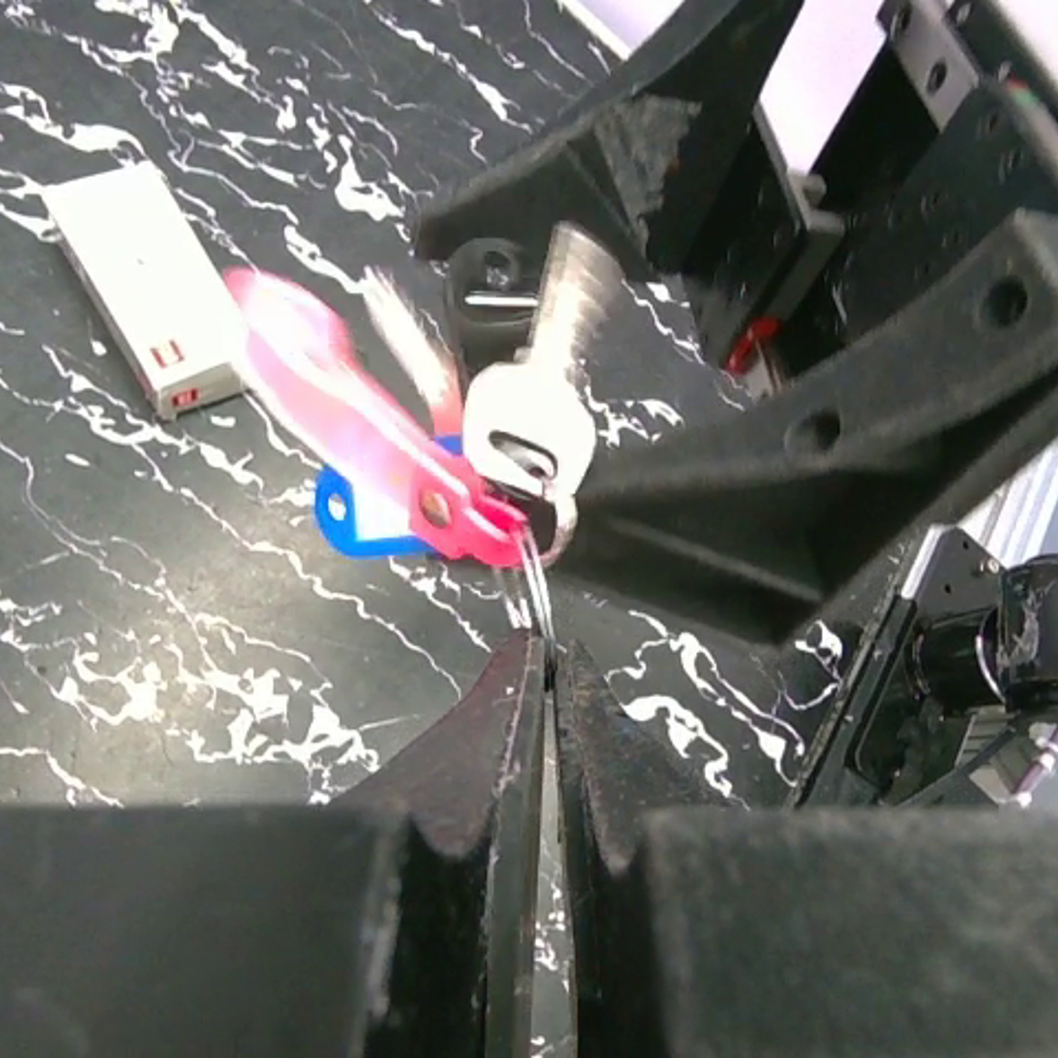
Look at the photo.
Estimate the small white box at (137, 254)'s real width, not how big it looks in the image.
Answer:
roughly 5.6 centimetres
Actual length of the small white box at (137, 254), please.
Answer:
Probably 11.8 centimetres.
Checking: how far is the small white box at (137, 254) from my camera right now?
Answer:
40.8 centimetres.
